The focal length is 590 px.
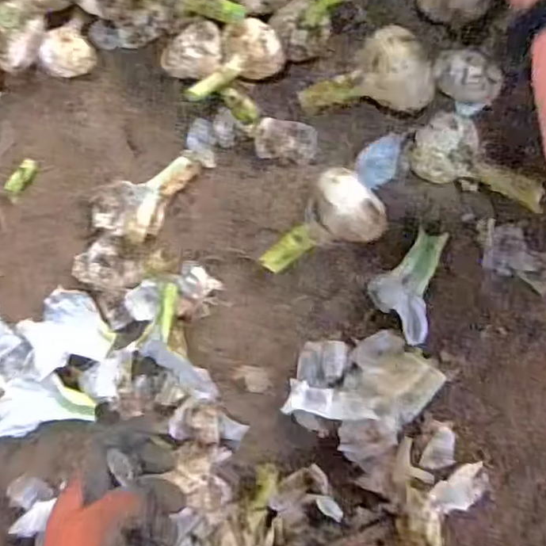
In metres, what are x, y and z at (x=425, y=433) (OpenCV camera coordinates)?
(0.134, 0.138, 0.584)

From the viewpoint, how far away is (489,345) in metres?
0.571

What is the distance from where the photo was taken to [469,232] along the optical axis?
54.4 cm

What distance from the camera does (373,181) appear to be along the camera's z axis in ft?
1.713

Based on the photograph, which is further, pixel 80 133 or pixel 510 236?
pixel 510 236

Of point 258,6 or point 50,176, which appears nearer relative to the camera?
point 258,6

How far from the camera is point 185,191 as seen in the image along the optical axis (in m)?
0.516

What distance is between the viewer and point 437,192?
0.530 m

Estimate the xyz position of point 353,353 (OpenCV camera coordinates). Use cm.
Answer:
(6.8, 6.6, 55.5)

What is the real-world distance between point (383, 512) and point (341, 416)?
99 millimetres

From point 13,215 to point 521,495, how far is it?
1.760 ft

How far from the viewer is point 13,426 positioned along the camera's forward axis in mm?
547

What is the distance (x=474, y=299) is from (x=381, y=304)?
0.268 ft

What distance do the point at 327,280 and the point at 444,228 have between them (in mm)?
111

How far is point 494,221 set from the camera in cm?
54.1

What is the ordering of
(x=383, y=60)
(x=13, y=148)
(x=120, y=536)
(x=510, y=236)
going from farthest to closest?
(x=510, y=236) > (x=13, y=148) > (x=383, y=60) > (x=120, y=536)

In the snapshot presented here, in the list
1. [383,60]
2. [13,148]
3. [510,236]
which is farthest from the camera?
[510,236]

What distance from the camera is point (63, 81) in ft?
1.570

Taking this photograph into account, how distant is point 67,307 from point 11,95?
199 millimetres

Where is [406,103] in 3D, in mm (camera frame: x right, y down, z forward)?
(104, -138, 466)

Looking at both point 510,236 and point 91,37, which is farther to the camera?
point 510,236

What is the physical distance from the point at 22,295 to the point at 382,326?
33.1 cm

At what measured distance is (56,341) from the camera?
1.762ft
